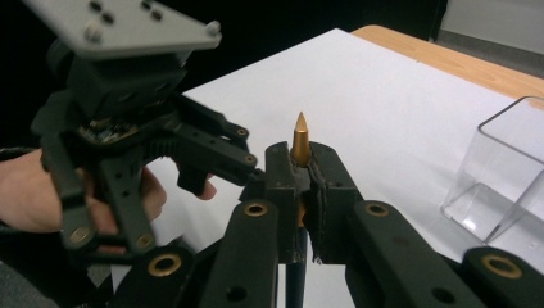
Determine whether point (202, 170) is located at a distance greater than 3 inches from the camera. Format: JSON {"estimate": true}
Taking depth into account, what's the distance between point (128, 25) and point (304, 45) in inches? A rough figure will do. Format: JSON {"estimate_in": 19}
Depth reading at point (400, 200) in inches? A rough figure will do. Format: JSON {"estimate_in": 11}
Between point (200, 39) and point (400, 59), which is nearer the lens? Format: JSON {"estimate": "point (200, 39)"}
Looking at this photo, is point (304, 45) farther from the camera than point (128, 25)? Format: JSON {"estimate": true}
Let me know the depth of point (99, 207). Measure in inches. A rough figure will do. Format: JSON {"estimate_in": 5}
